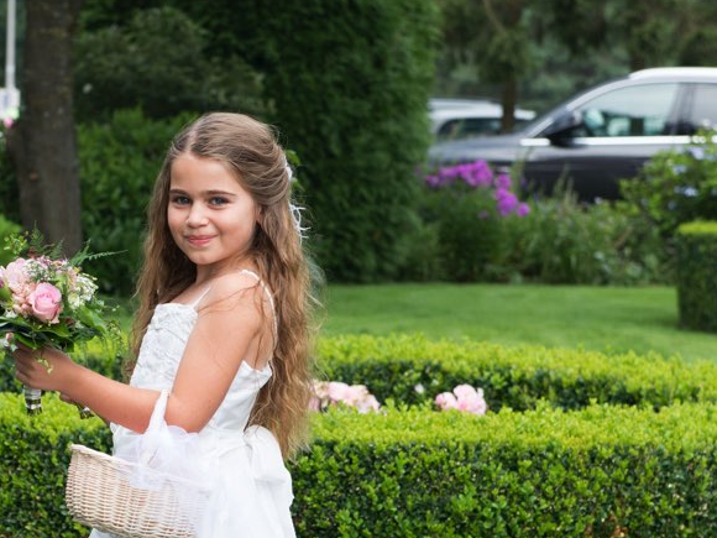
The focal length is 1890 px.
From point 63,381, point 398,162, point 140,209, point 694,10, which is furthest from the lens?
point 694,10

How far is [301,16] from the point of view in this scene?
13953mm

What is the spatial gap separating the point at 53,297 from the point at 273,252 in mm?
533

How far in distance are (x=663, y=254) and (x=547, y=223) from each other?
100 cm

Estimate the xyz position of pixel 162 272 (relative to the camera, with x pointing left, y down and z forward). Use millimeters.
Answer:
(366, 6, 3519)

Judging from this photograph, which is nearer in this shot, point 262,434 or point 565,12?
point 262,434

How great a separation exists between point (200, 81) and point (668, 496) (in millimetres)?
8627

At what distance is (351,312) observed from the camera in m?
12.2

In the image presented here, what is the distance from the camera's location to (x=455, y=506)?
4794mm

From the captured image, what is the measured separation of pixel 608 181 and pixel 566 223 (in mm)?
1848

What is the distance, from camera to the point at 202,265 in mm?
3349

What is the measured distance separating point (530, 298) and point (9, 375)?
7479mm

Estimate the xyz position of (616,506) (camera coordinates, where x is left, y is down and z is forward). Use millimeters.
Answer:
(-663, 615, 4937)

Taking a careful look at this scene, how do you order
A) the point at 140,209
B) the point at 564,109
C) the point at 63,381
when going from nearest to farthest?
the point at 63,381 → the point at 140,209 → the point at 564,109

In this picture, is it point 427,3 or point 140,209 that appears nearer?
point 140,209

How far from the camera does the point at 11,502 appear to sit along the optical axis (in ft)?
15.7

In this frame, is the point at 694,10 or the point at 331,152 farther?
the point at 694,10

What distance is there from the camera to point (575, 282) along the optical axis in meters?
15.0

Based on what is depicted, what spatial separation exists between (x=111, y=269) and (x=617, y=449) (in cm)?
753

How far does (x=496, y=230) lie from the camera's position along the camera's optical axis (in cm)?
1500

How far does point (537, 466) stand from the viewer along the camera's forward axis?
4.89m

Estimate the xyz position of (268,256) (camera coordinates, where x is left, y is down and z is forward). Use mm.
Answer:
(161, -22, 3393)

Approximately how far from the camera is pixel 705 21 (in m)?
29.8
